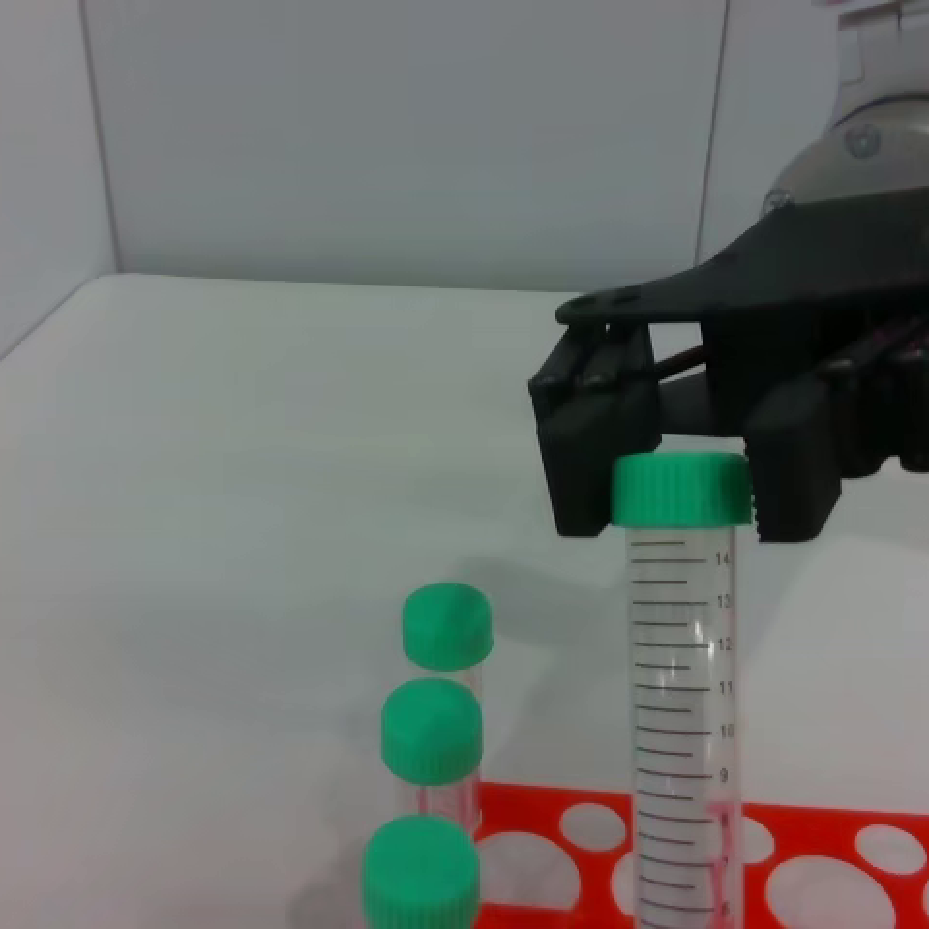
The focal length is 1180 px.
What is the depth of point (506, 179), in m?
0.742
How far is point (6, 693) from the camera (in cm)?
42.2
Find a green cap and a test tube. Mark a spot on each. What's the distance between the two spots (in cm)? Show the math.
Green cap: at (419, 869), depth: about 20.4 cm
Test tube: at (432, 715), depth: about 23.7 cm
Gap across the image: about 2.0 cm
Depth gap = 23.7 - 20.4 = 3.3 cm
Total distance = sqrt(gap across the image^2 + depth gap^2) = sqrt(2.0^2 + 3.3^2) = 3.9 cm
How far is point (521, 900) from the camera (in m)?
0.280
